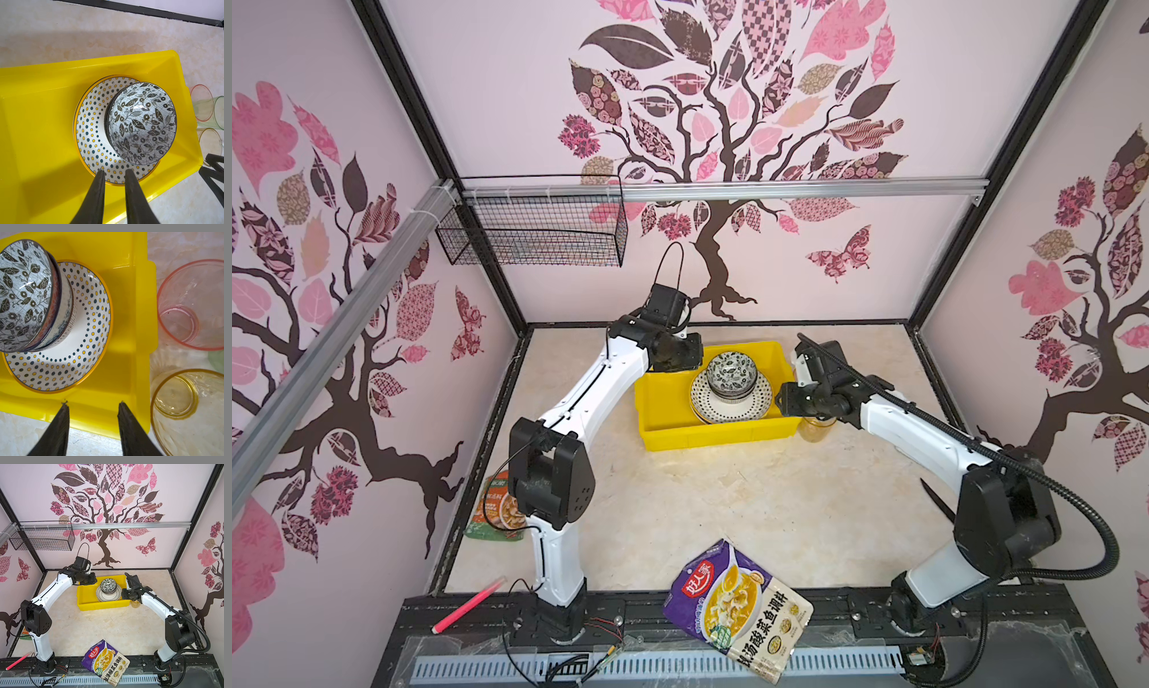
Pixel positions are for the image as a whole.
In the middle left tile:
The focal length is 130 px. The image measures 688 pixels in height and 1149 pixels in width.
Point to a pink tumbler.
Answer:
(210, 303)

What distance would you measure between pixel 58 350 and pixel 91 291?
0.11 m

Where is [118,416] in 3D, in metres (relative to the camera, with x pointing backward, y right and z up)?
(-0.104, 0.004, -0.053)

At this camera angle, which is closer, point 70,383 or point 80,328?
point 70,383

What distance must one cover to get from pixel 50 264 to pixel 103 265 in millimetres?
143

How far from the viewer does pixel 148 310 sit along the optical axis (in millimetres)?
132

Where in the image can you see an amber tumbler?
(210,416)

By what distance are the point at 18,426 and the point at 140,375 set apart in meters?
0.29

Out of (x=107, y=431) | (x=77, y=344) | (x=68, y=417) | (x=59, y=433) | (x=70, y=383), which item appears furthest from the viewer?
(x=77, y=344)

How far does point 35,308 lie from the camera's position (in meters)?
0.17

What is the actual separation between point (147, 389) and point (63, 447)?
3.18 inches

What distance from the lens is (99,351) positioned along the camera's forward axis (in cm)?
17.5

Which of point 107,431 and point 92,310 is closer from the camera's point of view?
point 107,431

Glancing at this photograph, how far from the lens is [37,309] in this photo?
0.564ft

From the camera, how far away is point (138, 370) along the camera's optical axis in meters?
0.13

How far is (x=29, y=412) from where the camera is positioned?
14.0cm

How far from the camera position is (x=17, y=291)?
16.3 cm

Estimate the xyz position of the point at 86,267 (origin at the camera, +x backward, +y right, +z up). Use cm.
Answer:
(-19.0, -4.1, 11.3)

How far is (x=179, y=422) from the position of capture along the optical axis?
201 millimetres
